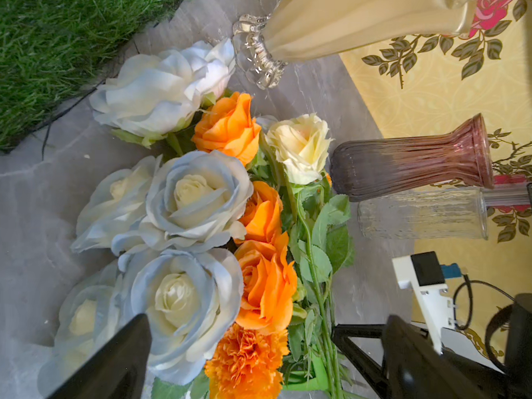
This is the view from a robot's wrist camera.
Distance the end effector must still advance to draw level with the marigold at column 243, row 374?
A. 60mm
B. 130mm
A
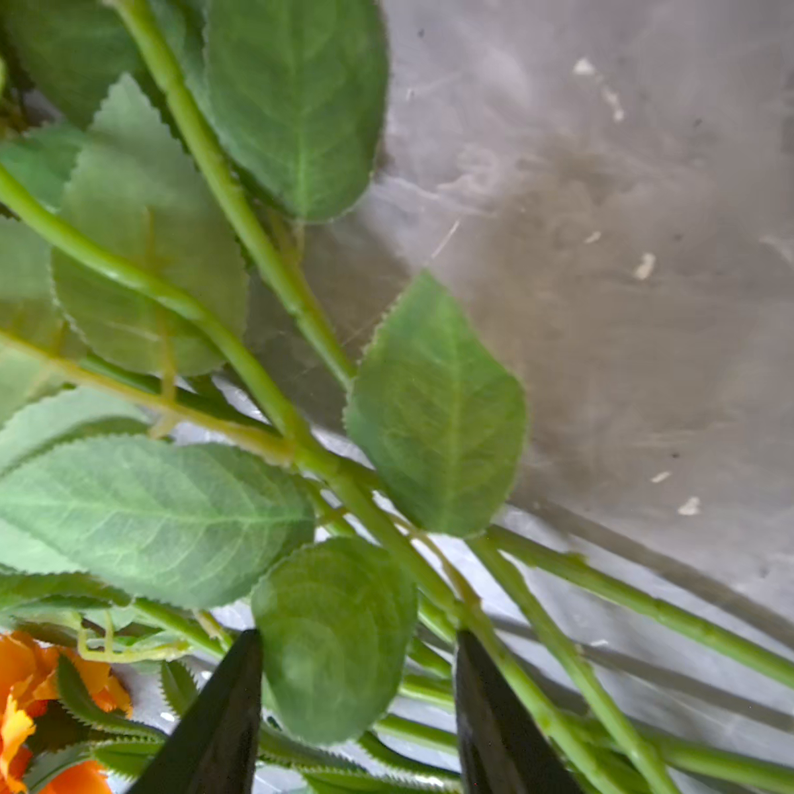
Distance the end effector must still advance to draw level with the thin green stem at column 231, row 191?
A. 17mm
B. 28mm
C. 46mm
B
